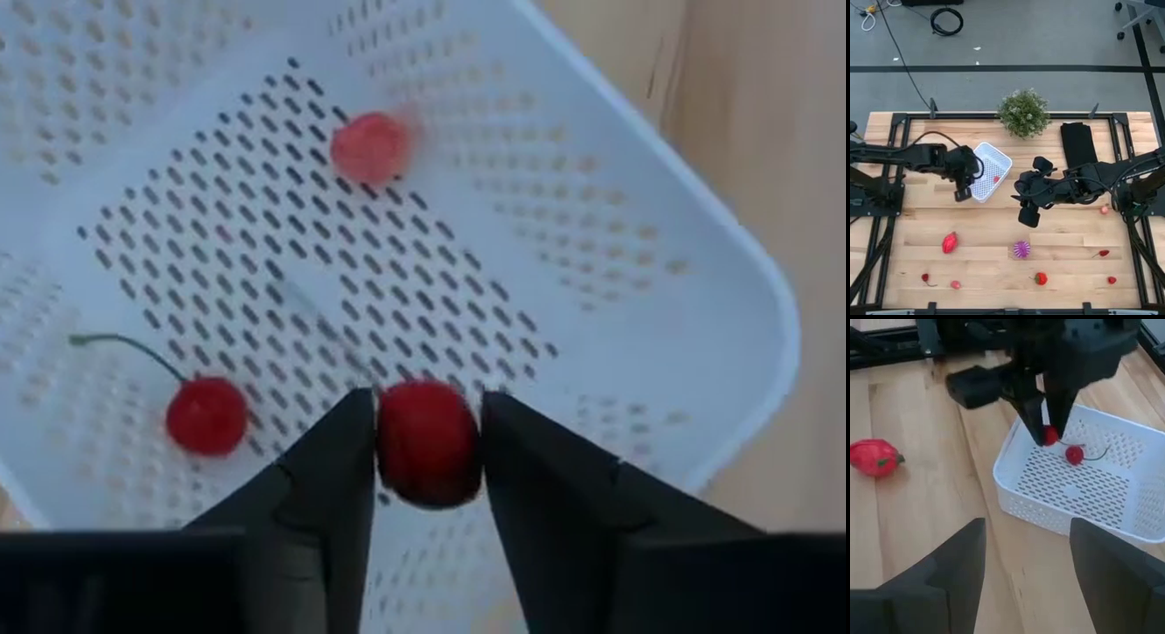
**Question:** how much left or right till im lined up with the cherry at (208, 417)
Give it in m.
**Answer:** 0.063 m left

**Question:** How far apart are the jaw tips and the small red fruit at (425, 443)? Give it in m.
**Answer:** 0.015 m

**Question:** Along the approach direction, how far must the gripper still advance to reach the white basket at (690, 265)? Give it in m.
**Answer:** 0.027 m

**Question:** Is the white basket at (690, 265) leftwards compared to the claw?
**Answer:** no

